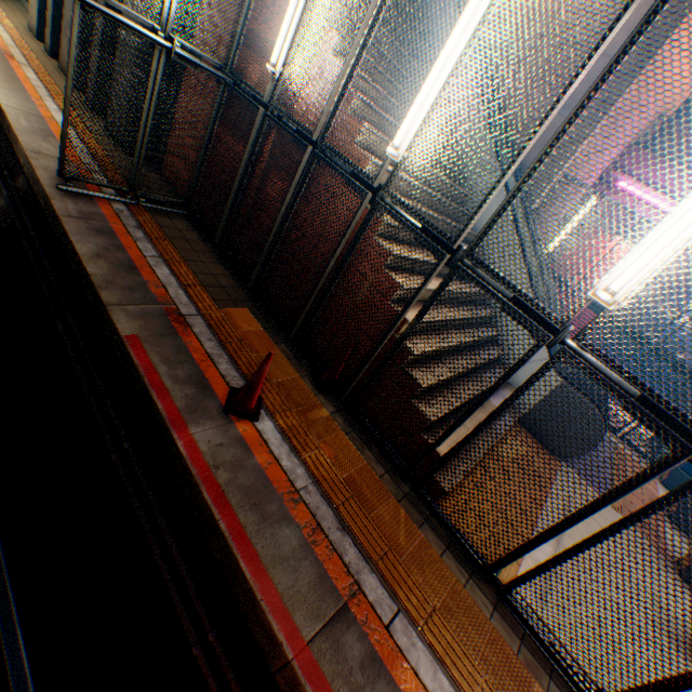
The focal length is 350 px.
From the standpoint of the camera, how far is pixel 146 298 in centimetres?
453

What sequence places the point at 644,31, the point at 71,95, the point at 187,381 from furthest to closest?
the point at 71,95
the point at 187,381
the point at 644,31

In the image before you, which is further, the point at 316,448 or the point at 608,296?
the point at 316,448

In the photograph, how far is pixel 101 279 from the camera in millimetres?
4375

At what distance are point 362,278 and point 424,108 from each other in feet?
6.20

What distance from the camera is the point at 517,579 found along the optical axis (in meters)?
3.51

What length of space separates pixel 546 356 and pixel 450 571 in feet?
16.0

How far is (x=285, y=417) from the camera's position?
164 inches

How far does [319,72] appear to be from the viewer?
177 inches

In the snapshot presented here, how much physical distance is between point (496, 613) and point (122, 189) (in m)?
8.18

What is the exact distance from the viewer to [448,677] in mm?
2908

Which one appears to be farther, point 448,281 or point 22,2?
point 22,2

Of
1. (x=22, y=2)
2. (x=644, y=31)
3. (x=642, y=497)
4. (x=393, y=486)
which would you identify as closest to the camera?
(x=644, y=31)

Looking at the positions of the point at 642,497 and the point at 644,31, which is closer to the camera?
the point at 644,31

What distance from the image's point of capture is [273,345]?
5125 mm

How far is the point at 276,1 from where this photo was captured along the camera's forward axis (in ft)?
17.0

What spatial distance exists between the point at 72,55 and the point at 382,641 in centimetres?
765

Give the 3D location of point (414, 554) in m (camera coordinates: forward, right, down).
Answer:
(3.65, 0.72, 2.19)

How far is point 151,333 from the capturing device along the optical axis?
4125mm

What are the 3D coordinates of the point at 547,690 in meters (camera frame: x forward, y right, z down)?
(3.27, 1.90, 3.25)

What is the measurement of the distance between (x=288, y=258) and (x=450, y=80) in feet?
10.3

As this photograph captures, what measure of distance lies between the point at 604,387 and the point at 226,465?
3.48m

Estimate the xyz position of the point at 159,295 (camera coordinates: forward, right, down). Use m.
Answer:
(4.71, -2.54, -0.68)
